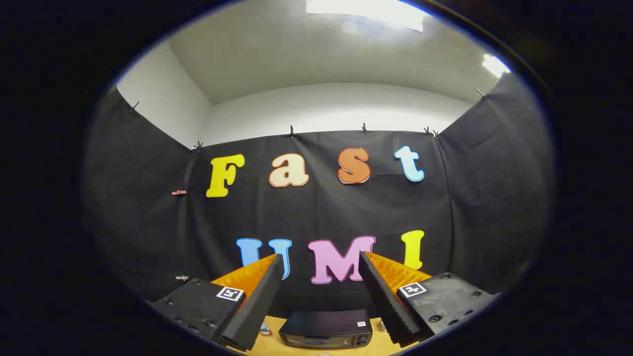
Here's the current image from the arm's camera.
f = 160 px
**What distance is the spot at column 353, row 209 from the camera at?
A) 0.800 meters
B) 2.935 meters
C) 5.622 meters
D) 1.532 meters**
A

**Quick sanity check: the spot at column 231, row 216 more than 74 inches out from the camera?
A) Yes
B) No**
B

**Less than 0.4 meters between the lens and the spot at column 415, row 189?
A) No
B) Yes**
A

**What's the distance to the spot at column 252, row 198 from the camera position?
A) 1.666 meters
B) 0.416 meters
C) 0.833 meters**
C

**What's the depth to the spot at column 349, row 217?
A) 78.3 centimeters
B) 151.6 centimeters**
A

